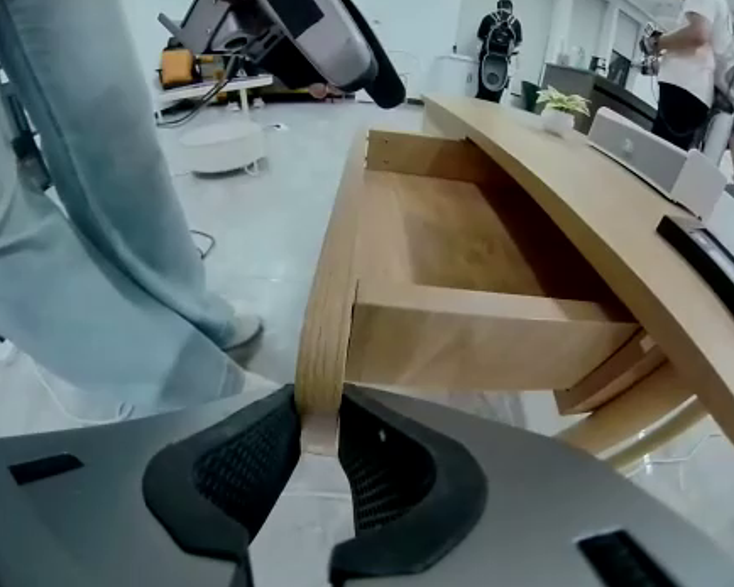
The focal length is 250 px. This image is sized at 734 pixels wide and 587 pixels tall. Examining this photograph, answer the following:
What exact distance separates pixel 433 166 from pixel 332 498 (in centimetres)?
53.9

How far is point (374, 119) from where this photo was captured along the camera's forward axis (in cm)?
218.9

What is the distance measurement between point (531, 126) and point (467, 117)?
0.201m

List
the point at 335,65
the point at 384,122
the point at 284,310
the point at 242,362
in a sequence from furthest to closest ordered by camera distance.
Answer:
the point at 384,122 → the point at 284,310 → the point at 242,362 → the point at 335,65

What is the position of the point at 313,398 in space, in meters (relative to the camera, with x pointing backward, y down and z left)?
(-0.093, 0.040, 0.019)

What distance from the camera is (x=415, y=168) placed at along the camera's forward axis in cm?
34.3

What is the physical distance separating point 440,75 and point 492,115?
337.6 cm

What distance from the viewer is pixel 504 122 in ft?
1.173

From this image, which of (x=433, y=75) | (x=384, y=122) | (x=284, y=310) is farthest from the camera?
(x=433, y=75)

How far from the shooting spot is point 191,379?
324mm

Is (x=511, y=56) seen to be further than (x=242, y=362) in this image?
Yes

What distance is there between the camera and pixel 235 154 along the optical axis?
991 millimetres

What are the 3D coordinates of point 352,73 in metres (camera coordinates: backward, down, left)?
(-0.094, -0.102, 0.003)

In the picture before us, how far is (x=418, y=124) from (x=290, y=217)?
210.4 centimetres

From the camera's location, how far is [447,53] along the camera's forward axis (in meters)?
2.640

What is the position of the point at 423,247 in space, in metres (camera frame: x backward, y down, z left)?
(-0.239, -0.042, -0.054)

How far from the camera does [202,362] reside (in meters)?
0.346

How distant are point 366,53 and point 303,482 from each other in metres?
0.526

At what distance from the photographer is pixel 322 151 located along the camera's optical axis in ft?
4.544

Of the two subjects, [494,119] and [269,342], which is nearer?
[494,119]

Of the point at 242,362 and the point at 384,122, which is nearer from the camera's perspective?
the point at 242,362

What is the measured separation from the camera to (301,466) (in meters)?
0.393

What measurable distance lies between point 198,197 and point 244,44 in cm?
105.7
